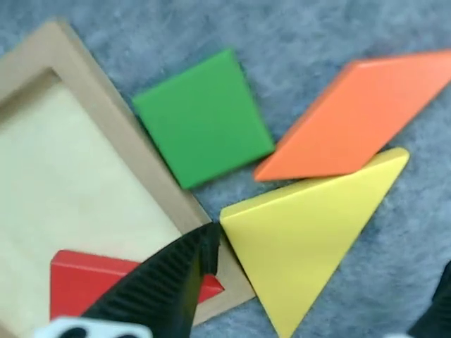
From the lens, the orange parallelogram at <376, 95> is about 94 millimetres away.
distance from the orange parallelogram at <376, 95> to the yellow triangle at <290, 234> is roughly 54 millimetres
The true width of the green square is 34 millimetres.
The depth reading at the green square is 98 millimetres.
